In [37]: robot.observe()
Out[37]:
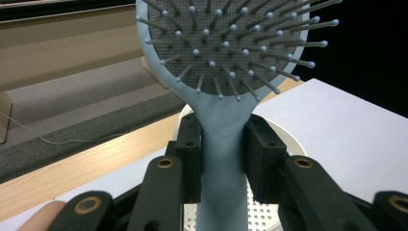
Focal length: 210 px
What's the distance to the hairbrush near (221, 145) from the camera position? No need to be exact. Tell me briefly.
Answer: Maybe 0.09 m.
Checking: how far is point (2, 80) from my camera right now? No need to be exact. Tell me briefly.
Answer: That's 1.21 m.
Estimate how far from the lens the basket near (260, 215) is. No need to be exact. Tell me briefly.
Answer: Looks like 0.27 m.
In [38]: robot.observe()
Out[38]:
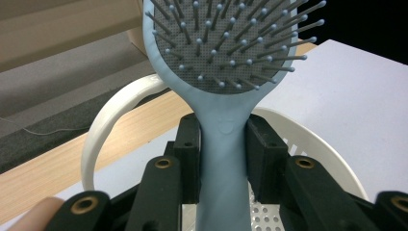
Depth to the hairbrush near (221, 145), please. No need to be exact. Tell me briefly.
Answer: Close to 0.09 m.
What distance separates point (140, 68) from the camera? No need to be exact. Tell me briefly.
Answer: It's 1.70 m away.
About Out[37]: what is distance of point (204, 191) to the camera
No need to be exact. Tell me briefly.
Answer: Estimated at 0.09 m.
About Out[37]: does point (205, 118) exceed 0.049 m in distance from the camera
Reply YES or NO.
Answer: YES
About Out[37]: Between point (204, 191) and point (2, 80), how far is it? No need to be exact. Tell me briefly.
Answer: Approximately 1.65 m.
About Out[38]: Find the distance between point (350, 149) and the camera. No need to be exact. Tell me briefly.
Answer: About 0.25 m from the camera.
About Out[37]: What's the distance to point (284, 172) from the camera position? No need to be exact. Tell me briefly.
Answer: About 0.07 m.
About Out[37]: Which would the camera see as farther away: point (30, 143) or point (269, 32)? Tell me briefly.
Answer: Point (30, 143) is the farther one.
